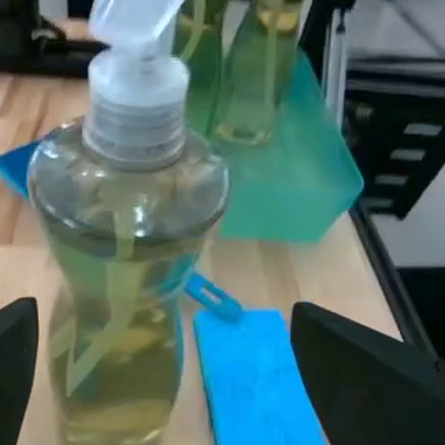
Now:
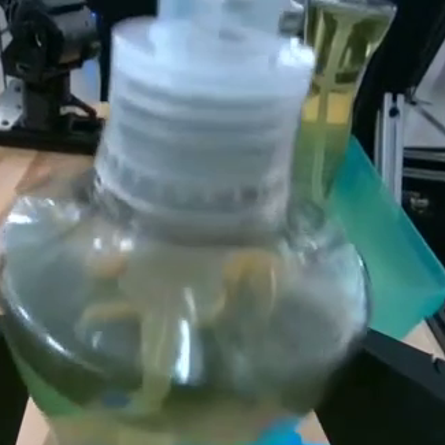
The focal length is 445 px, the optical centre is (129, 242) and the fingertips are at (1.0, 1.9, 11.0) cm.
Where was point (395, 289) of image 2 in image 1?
[322, 190]
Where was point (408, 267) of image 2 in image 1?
[334, 171]
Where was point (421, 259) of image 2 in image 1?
[344, 165]
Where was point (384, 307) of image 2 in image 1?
[311, 205]
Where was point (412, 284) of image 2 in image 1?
[336, 185]
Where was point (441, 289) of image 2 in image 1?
[355, 190]
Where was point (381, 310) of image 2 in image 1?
[309, 208]
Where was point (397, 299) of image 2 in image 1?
[322, 198]
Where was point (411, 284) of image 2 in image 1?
[335, 185]
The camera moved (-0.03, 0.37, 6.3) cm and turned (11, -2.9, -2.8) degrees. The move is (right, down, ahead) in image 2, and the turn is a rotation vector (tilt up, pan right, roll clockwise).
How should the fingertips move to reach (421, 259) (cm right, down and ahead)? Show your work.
Same point in image 1: (344, 165)
Lens distortion: small
Corrected for the turn = (344, 165) rotated by (-11, 2.9, 2.8) degrees = (371, 262)
Disparity in x = 371 - 421 = -50 px
Pixels from centre = 371 - 129 = 242 px
Depth = (focal length * move right - pixels from centre * move ahead) / disparity = (445 * (-0.03) - 242 * 6.3) / (-50) = (-13.35 - 1524.6) / (-50) = -1537.95 / (-50) = 30.8 cm
Right of the camera = (x - centre x) * depth / focal length = (421 - 129) * 30.8 / 445 = 20.2 cm
Down from the camera = (y - centre y) * depth / focal length = (259 - 242) * 30.8 / 445 = 1.2 cm
Offset = (right, down, depth) - fingertips = (20.2, 1.2, 30.8) - (1.0, 1.9, 11.0) = (19.2, -0.7, 19.8) cm
Between the fingers? no
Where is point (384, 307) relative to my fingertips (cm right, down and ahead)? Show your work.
Same point in image 1: (311, 205)
Lens distortion: small
Corrected for the turn = (311, 205) rotated by (-11, 2.9, 2.8) degrees = (338, 301)
Disparity in x = 338 - 384 = -46 px
Pixels from centre = 338 - 129 = 209 px
Depth = (focal length * move right - pixels from centre * move ahead) / disparity = (445 * (-0.03) - 209 * 6.3) / (-46) = (-13.35 - 1316.7) / (-46) = -1330.05 / (-46) = 28.9 cm
Right of the camera ≈ 16.7 cm
Down from the camera ≈ 4.3 cm
Offset = (right, down, depth) - fingertips = (16.7, 4.3, 28.9) - (1.0, 1.9, 11.0) = (15.7, 2.4, 17.9) cm
Between the fingers? no
